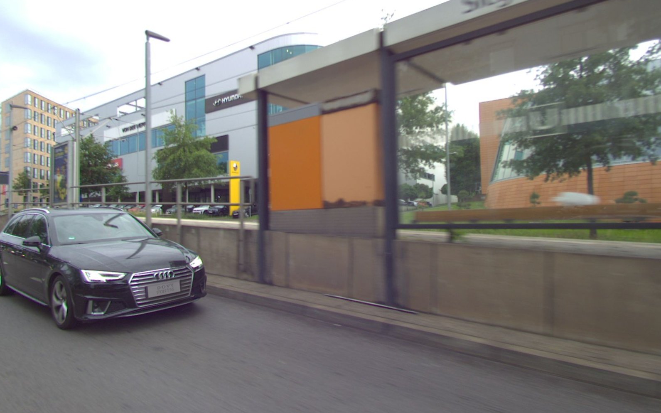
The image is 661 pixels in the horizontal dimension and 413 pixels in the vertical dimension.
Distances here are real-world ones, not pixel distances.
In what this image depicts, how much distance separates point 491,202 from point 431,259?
3.02 ft

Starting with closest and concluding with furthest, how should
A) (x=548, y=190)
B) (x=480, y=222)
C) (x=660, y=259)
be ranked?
1. (x=660, y=259)
2. (x=480, y=222)
3. (x=548, y=190)

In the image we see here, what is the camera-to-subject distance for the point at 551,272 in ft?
13.9

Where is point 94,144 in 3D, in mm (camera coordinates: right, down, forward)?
(-34208, -8697, 57739)

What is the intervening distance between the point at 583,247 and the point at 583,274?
36.5 inches

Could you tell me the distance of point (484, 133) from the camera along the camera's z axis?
15.1 ft

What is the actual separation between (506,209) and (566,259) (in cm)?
74

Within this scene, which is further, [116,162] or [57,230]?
[116,162]

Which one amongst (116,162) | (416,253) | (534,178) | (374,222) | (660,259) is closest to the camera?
(660,259)

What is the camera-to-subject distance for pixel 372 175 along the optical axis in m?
5.53

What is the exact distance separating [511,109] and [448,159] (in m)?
0.81

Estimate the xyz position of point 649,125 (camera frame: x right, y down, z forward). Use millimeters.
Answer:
(14808, -3672, 20257)

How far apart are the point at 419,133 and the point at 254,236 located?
10.6 ft

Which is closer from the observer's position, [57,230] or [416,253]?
[416,253]

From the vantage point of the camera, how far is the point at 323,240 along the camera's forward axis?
6.01 meters

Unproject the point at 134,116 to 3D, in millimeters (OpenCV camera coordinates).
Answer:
(-33455, -14884, 68378)

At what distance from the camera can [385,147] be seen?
541 centimetres

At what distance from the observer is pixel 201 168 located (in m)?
45.6

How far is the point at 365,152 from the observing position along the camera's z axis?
559 centimetres

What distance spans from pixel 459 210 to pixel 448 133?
2.84 ft

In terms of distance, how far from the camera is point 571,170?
24.9 m

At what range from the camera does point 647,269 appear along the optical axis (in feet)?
12.5

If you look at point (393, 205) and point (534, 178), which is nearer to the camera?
point (393, 205)
